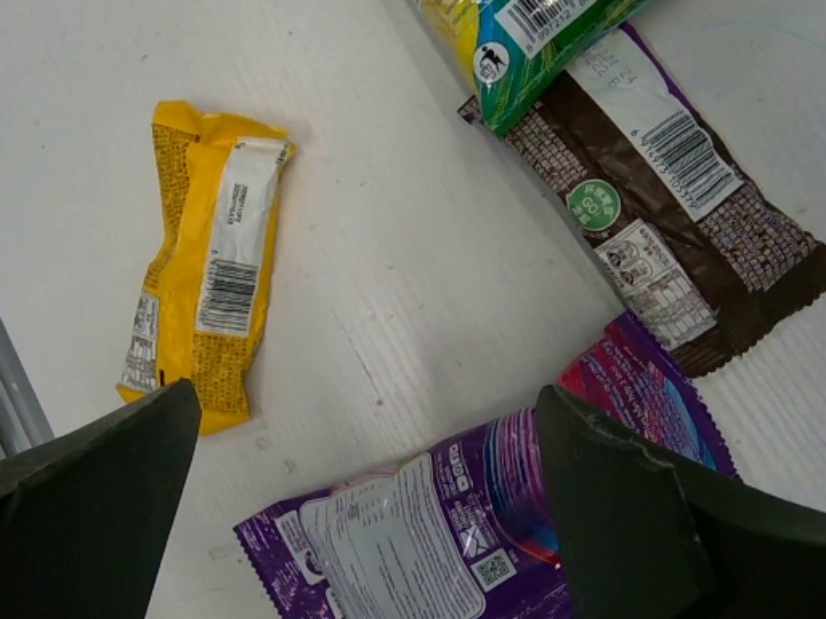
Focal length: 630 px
the purple pouch near <414, 578> left-right offset: 0.014 m to the right.
